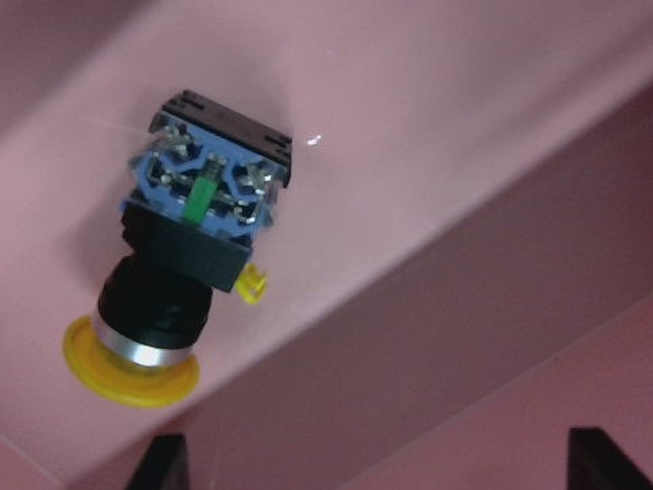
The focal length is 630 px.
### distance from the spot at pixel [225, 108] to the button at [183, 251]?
Roughly 42mm

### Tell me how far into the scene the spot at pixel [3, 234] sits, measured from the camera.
Roughly 183mm

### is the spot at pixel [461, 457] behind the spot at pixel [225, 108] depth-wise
Yes

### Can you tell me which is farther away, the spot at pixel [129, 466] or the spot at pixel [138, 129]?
The spot at pixel [129, 466]

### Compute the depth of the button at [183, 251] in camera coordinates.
Roughly 153mm

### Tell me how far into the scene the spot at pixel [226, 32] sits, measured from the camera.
Roughly 162mm

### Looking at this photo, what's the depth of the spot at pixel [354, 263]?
Roughly 188mm

